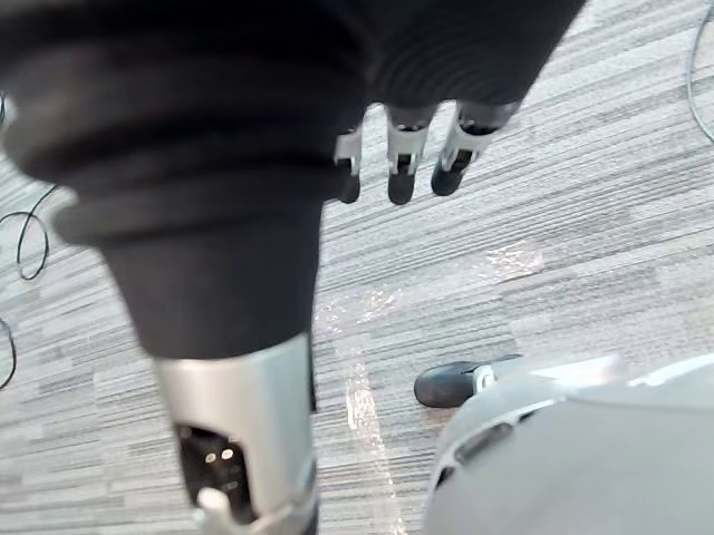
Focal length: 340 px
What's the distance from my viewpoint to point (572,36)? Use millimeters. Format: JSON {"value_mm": 545}
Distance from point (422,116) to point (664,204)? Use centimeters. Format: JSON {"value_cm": 58.1}
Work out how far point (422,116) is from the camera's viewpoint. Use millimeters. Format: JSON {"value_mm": 107}
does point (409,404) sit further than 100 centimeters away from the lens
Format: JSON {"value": false}
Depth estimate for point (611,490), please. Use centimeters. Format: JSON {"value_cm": 14.2}
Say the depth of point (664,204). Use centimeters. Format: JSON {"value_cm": 48.3}
